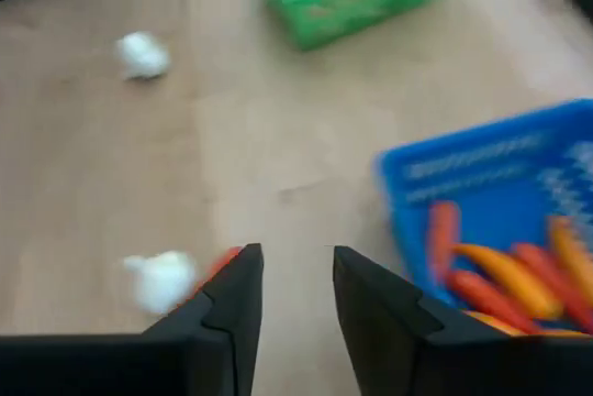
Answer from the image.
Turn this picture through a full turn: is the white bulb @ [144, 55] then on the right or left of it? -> left
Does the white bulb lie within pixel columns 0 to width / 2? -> yes
